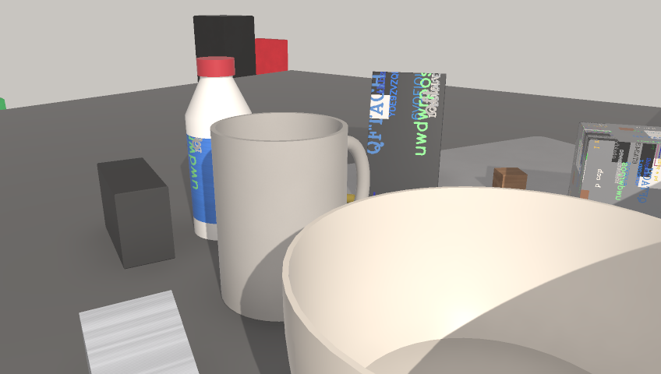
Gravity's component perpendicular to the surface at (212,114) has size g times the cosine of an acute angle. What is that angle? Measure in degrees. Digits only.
64
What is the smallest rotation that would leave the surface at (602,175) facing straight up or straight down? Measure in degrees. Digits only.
90
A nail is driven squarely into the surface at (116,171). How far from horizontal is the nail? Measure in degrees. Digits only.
90
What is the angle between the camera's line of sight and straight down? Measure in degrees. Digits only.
71
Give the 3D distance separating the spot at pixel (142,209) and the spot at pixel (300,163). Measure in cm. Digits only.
15.6
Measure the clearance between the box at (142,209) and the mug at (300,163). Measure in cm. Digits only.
5.8
